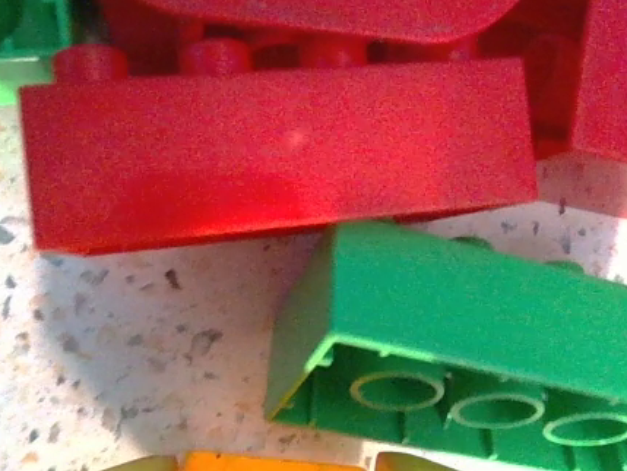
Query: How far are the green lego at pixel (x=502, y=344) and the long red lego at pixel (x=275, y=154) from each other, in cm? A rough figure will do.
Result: 4 centimeters.
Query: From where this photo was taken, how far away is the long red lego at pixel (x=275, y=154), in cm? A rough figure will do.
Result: 7 centimeters.
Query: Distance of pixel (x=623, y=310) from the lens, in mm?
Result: 81 millimeters.
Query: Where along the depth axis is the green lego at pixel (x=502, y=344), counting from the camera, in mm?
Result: 72 millimeters.
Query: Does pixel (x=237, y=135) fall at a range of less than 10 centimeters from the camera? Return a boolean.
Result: True
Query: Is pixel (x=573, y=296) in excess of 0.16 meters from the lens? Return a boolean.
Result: False
